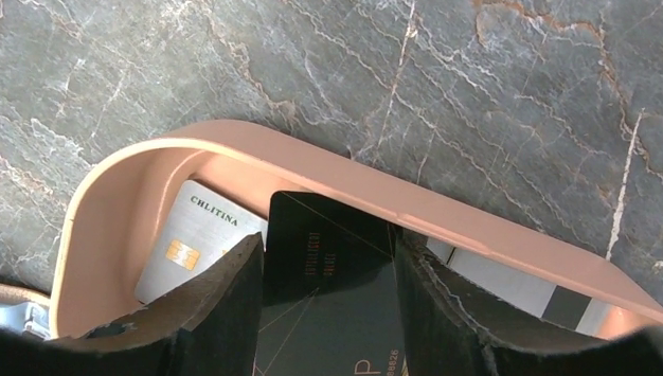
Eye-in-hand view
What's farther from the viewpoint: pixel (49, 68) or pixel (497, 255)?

pixel (49, 68)

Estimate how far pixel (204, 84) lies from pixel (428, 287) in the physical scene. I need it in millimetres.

101

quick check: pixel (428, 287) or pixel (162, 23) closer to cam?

pixel (428, 287)

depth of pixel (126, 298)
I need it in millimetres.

163

